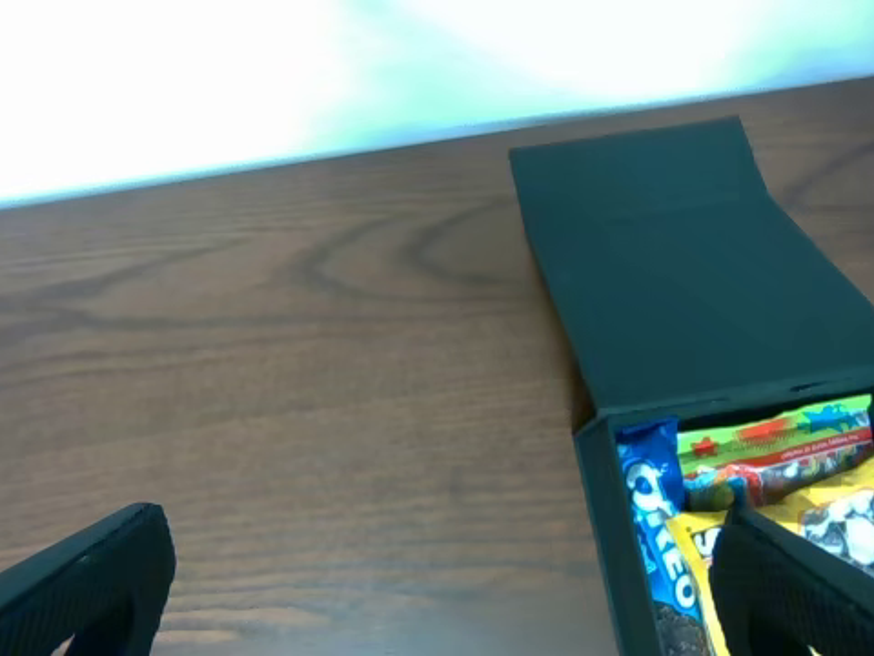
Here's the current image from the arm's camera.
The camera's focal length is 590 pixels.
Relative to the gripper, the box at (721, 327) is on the right.
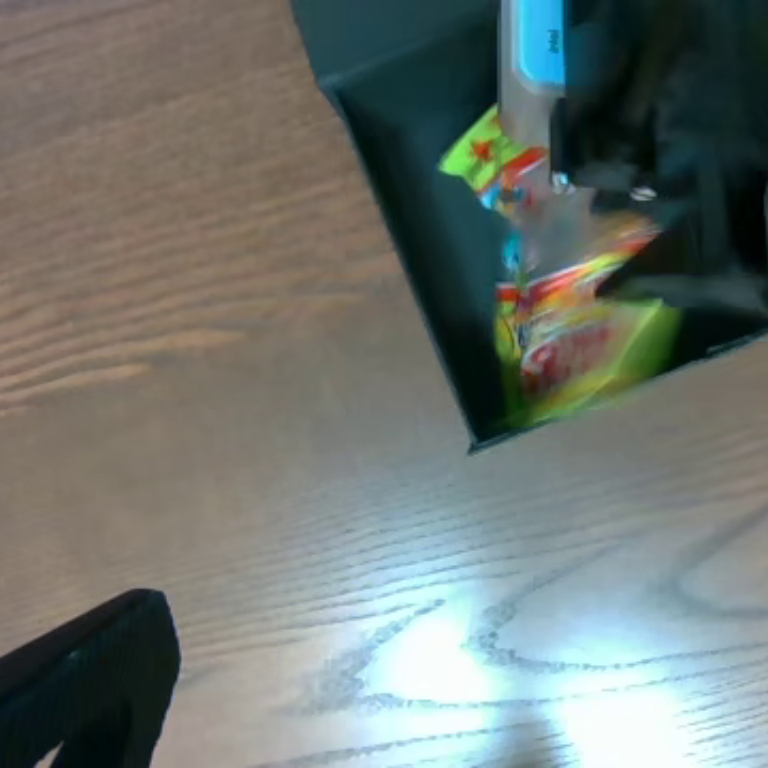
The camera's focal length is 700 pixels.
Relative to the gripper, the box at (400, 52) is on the left.
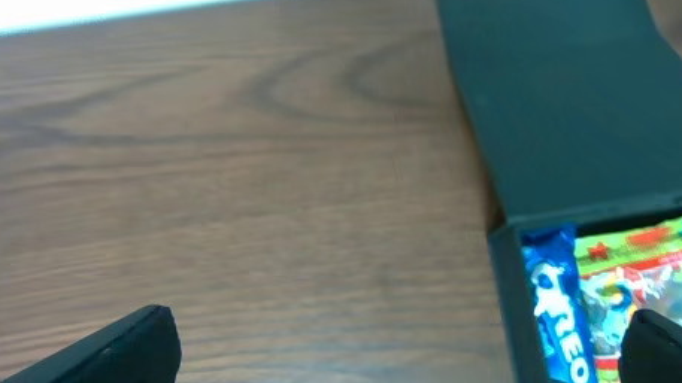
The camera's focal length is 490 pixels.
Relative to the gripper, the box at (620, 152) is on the right.
